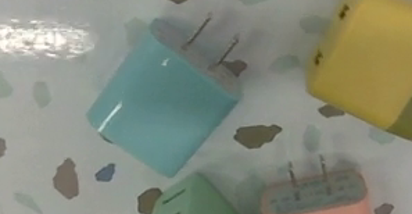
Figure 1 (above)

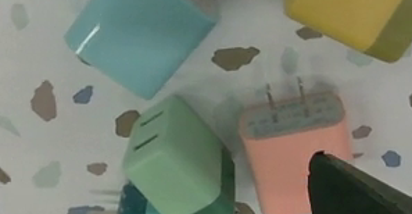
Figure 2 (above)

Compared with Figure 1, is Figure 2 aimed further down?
yes
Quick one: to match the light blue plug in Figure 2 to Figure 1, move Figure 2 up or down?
down
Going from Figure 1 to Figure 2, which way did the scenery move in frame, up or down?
up
